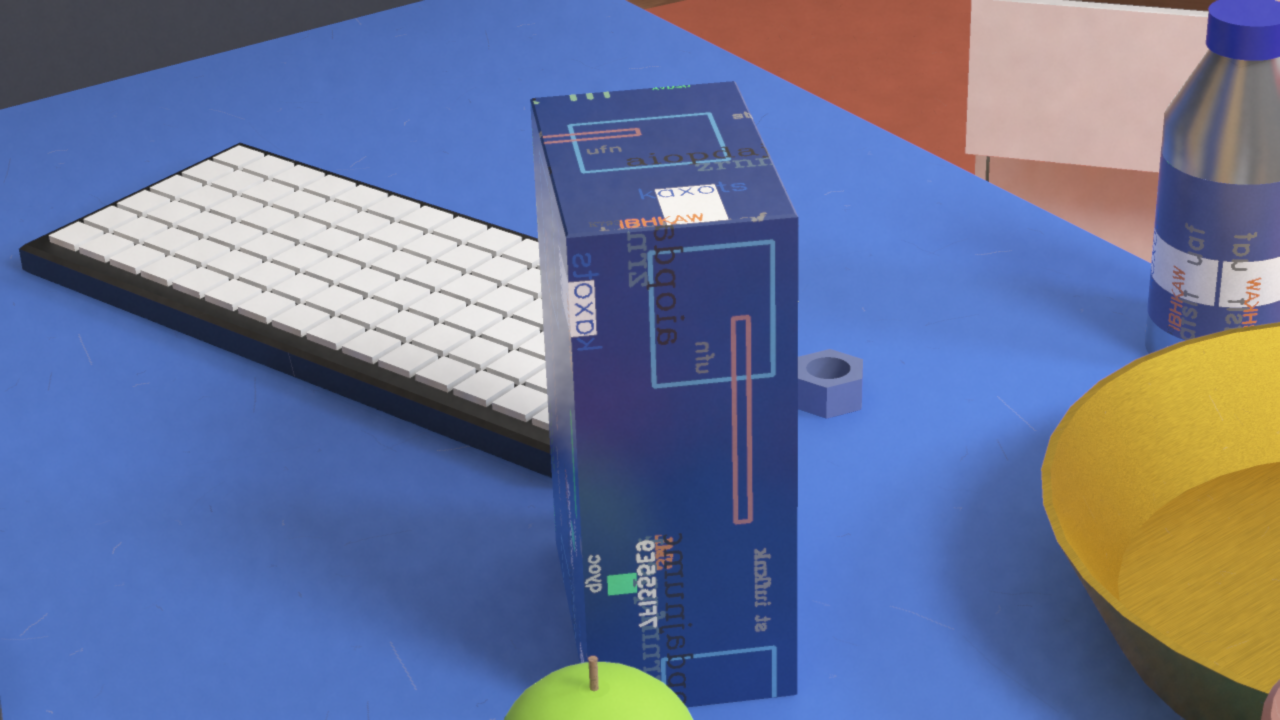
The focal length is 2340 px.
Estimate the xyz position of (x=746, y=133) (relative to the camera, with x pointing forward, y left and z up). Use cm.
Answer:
(69.6, -3.2, 6.7)

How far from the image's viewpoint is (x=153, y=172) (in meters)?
1.087

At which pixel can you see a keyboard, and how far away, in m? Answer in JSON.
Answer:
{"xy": [330, 290], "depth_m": 0.941}

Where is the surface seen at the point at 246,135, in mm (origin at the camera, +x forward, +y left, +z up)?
(1121, 188, 107)

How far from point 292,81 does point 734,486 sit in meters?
0.559

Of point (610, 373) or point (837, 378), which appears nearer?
point (610, 373)

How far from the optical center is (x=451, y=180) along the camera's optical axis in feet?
3.508

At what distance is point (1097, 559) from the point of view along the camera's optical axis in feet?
2.489

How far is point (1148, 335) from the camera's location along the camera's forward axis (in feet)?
2.980

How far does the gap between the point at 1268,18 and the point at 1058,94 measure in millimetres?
1303

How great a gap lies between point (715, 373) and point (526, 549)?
0.161 meters

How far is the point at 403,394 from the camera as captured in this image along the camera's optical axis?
2.871ft

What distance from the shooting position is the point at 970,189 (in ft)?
3.425

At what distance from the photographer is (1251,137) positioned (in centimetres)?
84.2

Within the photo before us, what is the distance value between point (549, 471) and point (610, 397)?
177 mm

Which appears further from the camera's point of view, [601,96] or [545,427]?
[545,427]

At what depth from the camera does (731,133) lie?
2.286 ft

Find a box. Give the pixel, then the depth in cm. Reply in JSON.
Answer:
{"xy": [672, 385], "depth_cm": 66.8}

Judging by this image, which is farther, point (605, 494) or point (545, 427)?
point (545, 427)
